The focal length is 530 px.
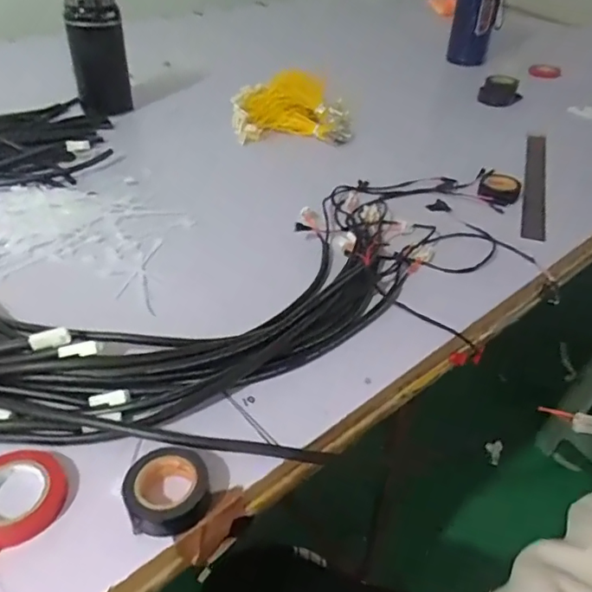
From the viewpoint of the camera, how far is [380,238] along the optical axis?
570 mm

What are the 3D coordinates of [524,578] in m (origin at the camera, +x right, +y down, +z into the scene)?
(0.134, 0.166, 0.312)

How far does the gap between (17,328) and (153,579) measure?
23.0 cm

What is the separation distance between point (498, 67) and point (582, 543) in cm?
98.0

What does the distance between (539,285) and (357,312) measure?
202 mm

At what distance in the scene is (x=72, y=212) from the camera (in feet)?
1.892

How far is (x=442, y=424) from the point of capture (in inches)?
50.84

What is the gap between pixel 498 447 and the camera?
1270 mm

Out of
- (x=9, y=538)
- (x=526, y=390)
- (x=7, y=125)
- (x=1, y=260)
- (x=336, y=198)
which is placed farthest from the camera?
(x=526, y=390)

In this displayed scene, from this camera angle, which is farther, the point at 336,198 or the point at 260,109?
the point at 260,109

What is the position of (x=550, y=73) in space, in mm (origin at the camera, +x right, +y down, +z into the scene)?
(485, -424, 1011)

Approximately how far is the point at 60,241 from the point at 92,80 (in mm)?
376

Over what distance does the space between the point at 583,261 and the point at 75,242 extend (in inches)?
21.31

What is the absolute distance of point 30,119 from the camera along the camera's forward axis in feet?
2.572

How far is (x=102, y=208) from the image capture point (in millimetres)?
592

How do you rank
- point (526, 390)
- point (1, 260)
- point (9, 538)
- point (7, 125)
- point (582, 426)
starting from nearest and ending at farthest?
point (9, 538)
point (582, 426)
point (1, 260)
point (7, 125)
point (526, 390)

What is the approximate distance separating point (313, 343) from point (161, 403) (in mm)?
128

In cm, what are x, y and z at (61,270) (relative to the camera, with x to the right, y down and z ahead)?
(-23.1, -2.5, 52.5)

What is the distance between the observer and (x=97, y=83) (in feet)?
2.649

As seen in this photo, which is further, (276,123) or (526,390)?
(526,390)

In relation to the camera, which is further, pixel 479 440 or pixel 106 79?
pixel 479 440

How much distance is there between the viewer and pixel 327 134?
78.2 cm

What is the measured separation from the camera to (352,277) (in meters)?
0.470
